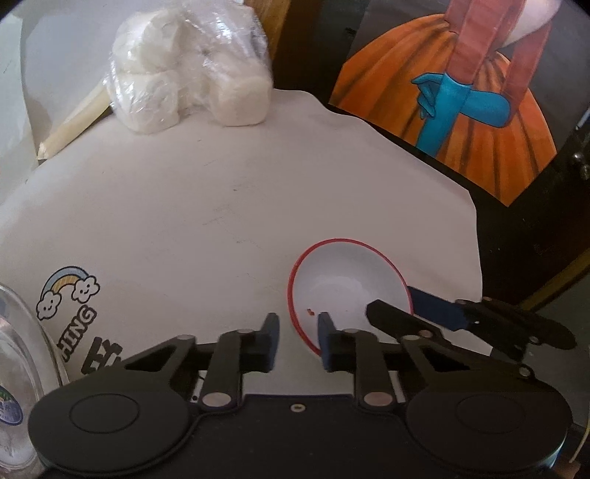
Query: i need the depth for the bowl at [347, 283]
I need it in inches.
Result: 7.5
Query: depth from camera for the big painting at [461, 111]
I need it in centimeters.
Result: 51.3
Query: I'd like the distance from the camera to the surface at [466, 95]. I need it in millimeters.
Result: 478
